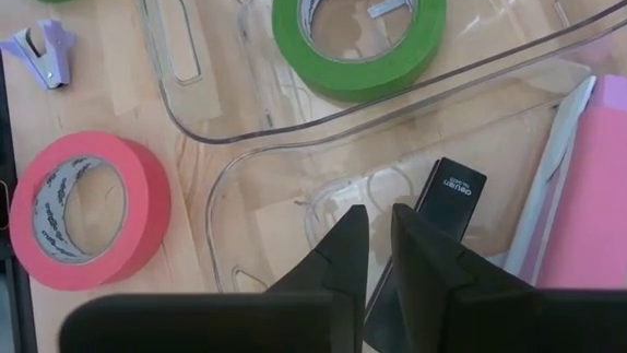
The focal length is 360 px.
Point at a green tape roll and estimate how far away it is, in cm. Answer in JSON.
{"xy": [347, 80], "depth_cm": 23.8}
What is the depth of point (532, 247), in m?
0.195
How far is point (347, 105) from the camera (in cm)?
26.4
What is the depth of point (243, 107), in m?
0.279
